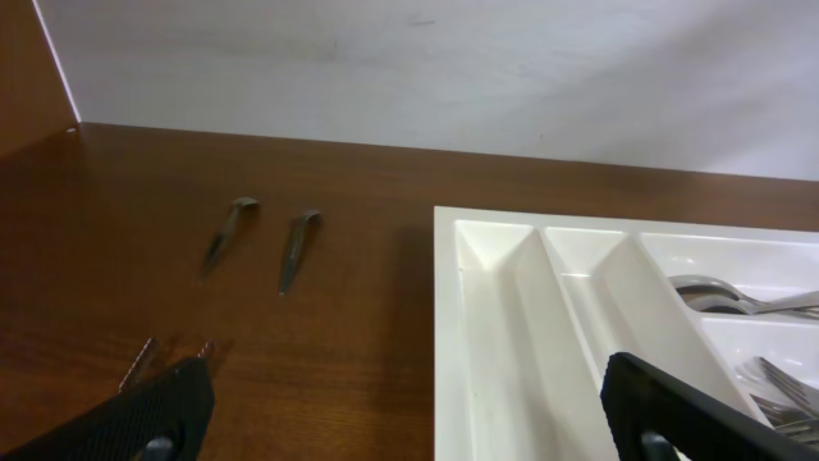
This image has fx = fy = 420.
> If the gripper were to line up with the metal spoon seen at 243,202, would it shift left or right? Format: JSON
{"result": "left"}
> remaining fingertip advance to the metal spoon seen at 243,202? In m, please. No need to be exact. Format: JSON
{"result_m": 0.35}
